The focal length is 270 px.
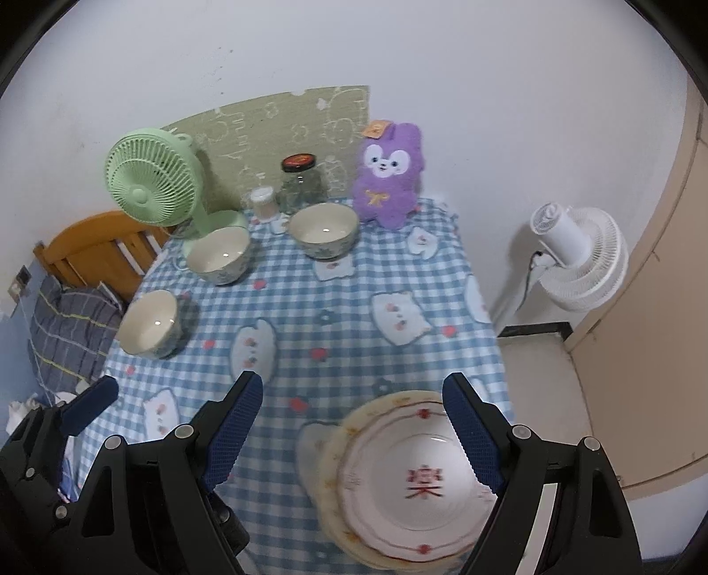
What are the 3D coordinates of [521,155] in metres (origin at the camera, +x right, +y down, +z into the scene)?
(0.412, -0.358, 0.494)

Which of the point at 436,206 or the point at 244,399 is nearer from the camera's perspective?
the point at 244,399

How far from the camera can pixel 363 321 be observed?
0.408 metres

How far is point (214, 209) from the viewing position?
2.057 feet

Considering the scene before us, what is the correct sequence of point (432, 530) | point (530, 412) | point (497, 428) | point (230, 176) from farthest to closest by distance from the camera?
point (530, 412)
point (230, 176)
point (432, 530)
point (497, 428)

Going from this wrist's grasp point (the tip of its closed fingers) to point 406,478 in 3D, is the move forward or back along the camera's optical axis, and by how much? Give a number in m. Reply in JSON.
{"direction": "forward", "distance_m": 0.116}

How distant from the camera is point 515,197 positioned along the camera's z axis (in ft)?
1.935

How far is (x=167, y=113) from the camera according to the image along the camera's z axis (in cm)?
39.7

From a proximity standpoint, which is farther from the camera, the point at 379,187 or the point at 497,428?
the point at 379,187

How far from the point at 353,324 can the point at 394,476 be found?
223 mm

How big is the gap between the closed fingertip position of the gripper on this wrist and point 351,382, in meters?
0.229

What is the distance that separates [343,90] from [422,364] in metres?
0.519

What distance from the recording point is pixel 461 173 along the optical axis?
0.556 meters

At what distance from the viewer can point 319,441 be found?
0.986 feet

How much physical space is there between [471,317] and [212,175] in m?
0.643

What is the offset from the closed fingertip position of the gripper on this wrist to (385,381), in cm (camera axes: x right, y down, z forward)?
(4.3, 6.6, 21.7)

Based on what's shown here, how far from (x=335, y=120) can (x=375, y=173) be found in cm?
15.1

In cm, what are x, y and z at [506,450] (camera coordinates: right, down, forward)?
(4.7, 4.5, 6.5)

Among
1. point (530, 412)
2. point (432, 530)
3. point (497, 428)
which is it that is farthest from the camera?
point (530, 412)

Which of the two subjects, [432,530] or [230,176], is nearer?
[432,530]

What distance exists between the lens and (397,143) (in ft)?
1.489

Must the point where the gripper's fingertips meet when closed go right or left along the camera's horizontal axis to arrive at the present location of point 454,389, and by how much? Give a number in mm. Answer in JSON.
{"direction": "right", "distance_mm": 41}

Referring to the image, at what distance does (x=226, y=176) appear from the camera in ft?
1.827

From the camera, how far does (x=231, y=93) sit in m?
0.397

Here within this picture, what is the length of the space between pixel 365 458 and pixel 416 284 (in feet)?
0.963

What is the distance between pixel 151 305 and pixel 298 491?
0.374 metres

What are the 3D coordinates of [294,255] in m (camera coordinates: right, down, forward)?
(-0.111, -0.093, 0.511)
